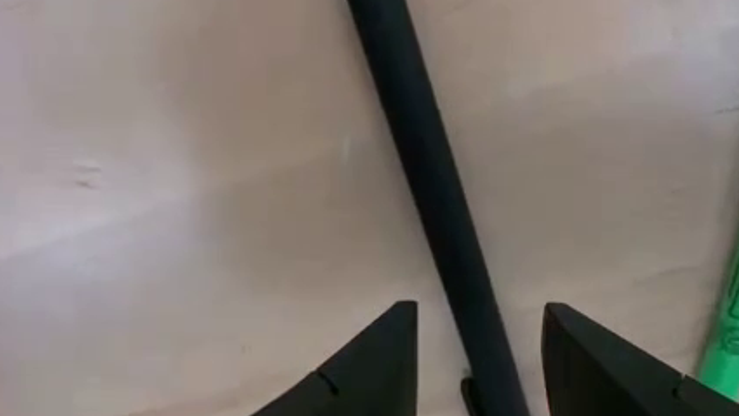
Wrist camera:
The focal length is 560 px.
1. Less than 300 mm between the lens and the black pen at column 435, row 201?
yes
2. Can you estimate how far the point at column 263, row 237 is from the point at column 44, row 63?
roughly 53 mm
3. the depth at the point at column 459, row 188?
The depth is 113 mm.
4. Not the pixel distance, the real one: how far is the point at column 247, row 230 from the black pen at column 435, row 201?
That's roughly 42 mm.
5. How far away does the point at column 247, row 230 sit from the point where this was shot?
125 mm or so.
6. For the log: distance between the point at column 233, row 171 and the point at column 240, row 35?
Straight line: 27 mm.
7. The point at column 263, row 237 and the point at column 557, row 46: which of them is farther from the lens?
It's the point at column 263, row 237.
